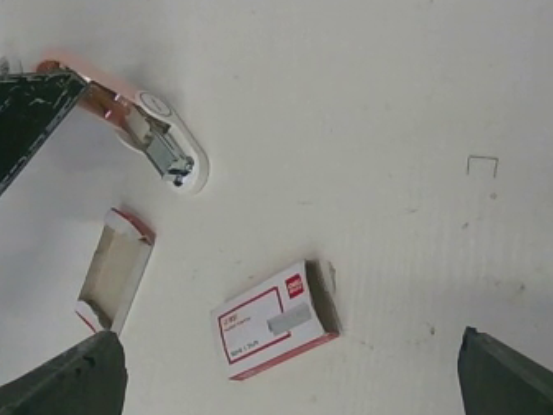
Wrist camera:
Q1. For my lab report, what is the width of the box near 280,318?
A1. about 3.9 centimetres

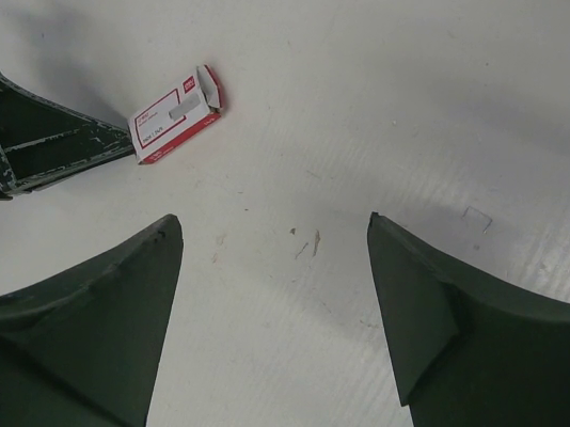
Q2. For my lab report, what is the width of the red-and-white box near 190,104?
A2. about 3.6 centimetres

